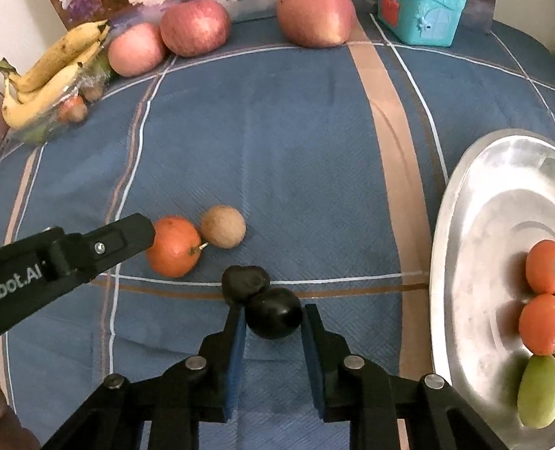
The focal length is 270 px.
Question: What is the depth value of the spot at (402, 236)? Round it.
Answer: 0.14 metres

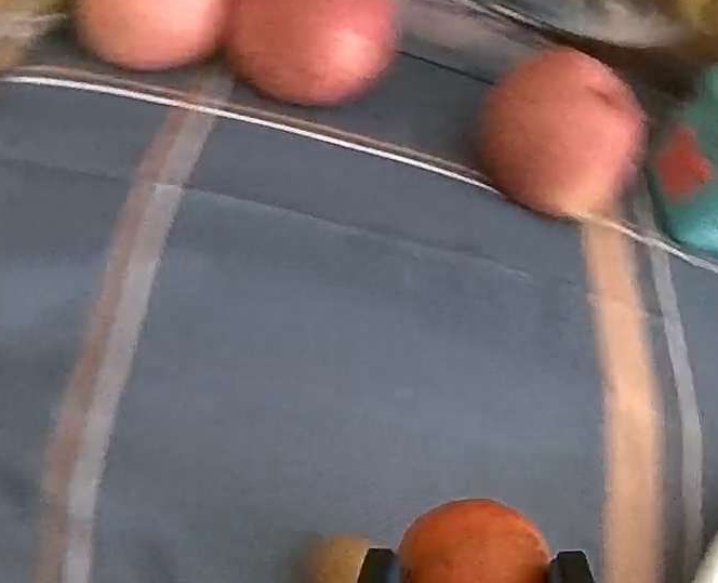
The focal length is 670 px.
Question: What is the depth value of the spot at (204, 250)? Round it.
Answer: 0.24 metres

